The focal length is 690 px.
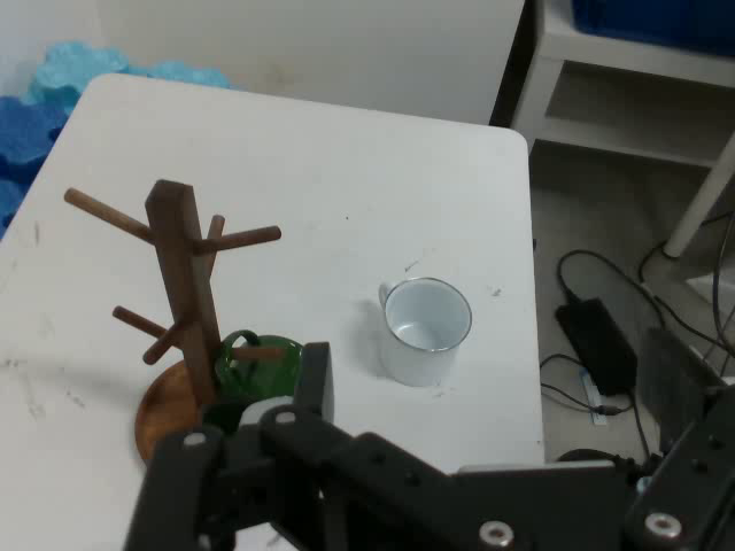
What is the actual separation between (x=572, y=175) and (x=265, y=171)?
114.6cm

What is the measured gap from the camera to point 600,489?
0.112m

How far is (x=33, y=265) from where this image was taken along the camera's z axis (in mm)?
737

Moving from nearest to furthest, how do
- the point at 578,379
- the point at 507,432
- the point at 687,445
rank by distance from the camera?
the point at 687,445, the point at 507,432, the point at 578,379

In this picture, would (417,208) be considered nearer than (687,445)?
No

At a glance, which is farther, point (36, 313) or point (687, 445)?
point (36, 313)

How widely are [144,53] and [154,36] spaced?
5.0 cm

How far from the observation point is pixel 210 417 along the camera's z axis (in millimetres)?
501

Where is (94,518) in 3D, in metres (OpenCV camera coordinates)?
(-0.229, 0.205, 0.588)

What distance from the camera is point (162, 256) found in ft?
1.422

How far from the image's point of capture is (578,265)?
160.9 centimetres

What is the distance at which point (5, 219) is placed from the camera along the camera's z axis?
82.3cm

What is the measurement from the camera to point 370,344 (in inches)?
28.61

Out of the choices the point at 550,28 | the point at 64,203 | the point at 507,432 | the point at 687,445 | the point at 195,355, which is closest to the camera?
the point at 687,445

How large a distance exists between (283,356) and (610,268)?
4.152 feet

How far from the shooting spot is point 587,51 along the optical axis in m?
1.288

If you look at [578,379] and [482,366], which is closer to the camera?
[482,366]

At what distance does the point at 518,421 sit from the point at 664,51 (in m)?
0.891

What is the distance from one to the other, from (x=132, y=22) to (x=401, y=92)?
529 millimetres

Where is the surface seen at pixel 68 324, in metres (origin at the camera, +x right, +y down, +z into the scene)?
(-0.298, 0.050, 0.698)

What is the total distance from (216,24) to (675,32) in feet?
2.740

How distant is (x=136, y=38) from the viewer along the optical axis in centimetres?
134.0

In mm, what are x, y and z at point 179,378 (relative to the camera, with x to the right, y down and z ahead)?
(-173, 96, 641)
